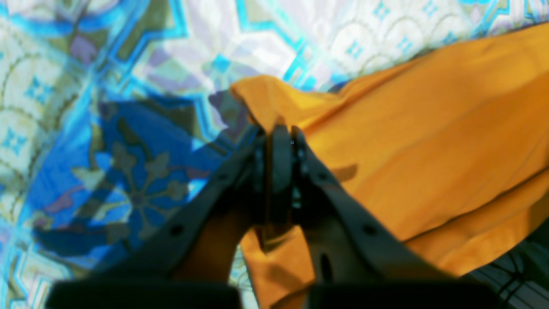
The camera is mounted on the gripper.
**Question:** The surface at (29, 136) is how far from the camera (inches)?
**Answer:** Depth: 4.4 inches.

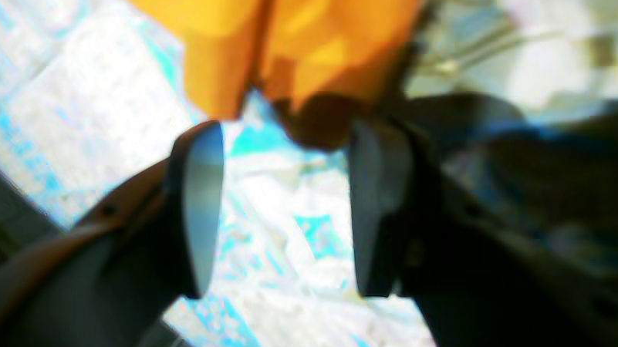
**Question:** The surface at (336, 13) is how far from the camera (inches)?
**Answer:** Depth: 4.6 inches.

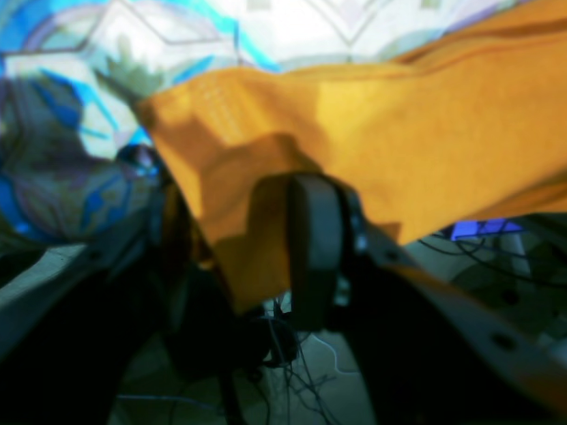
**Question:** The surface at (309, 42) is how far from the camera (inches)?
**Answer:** Depth: 4.5 inches.

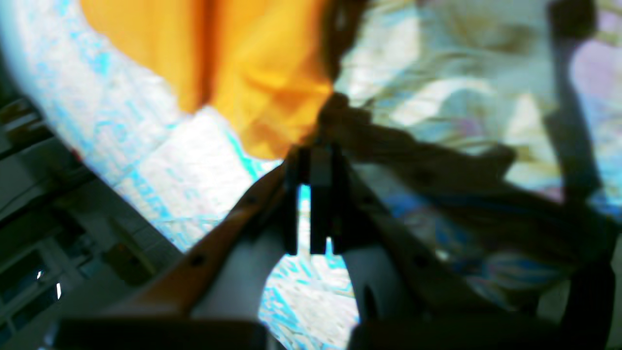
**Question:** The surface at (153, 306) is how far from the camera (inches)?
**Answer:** Depth: 2.0 inches.

